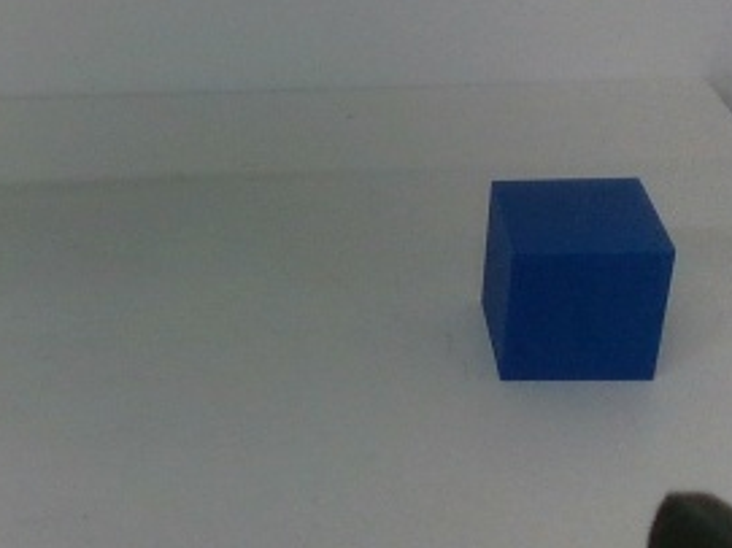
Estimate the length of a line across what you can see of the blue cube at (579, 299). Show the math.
Physical size ≈ 7.0 cm
Edge pixels: (579, 179), (579, 379)
Size in pixels = 379 − 179 = 200 px
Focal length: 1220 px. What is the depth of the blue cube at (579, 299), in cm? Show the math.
Depth = focal length × physical size ÷ size in pixels = 1220 × 7.0 ÷ 200 = 42.7 cm
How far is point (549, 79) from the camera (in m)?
0.633
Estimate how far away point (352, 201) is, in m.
0.537
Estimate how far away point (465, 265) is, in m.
0.489
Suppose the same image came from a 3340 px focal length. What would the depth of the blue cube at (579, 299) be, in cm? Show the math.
Depth = focal length × physical size ÷ size in pixels = 3340 × 7.0 ÷ 200 = 116.9 cm
